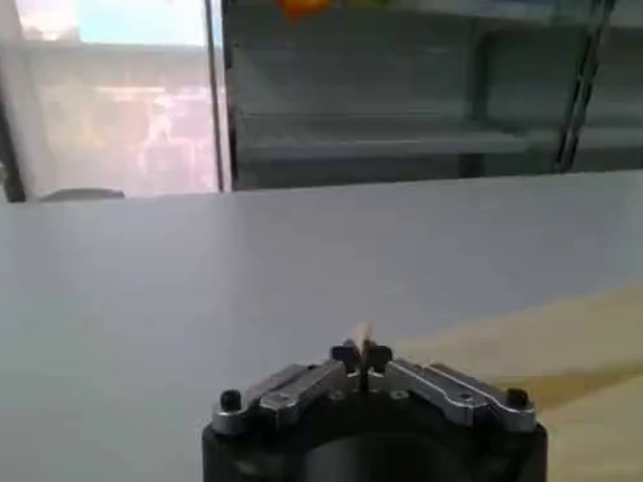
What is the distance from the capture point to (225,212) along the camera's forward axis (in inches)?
19.74

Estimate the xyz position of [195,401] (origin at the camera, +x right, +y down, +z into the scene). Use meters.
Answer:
(-0.070, 0.090, 0.241)

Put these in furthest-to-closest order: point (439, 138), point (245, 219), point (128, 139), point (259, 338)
1. point (128, 139)
2. point (439, 138)
3. point (245, 219)
4. point (259, 338)

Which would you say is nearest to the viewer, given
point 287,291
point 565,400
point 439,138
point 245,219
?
point 565,400

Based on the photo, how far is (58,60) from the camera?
1.38 metres

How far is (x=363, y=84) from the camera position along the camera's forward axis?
1449 mm

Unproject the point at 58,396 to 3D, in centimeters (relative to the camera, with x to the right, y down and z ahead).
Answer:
(-14.7, 8.7, 24.3)

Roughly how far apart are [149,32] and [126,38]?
0.08 meters

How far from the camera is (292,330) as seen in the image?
0.30m

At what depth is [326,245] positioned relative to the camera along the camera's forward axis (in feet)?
1.41

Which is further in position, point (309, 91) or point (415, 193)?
point (309, 91)

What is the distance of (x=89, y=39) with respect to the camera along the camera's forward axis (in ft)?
4.51

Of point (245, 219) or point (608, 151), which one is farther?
point (608, 151)

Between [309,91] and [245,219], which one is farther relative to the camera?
[309,91]

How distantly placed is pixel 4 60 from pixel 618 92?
2241 millimetres

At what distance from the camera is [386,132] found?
125.7 centimetres

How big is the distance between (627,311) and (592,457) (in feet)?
0.56

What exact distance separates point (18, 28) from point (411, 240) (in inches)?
58.45

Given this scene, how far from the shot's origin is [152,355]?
0.906ft

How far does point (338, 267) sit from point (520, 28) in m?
1.43

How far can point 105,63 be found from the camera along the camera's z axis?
140.5cm

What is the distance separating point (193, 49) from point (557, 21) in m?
1.10

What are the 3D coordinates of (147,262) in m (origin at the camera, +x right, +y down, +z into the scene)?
(-0.155, 0.019, 0.388)
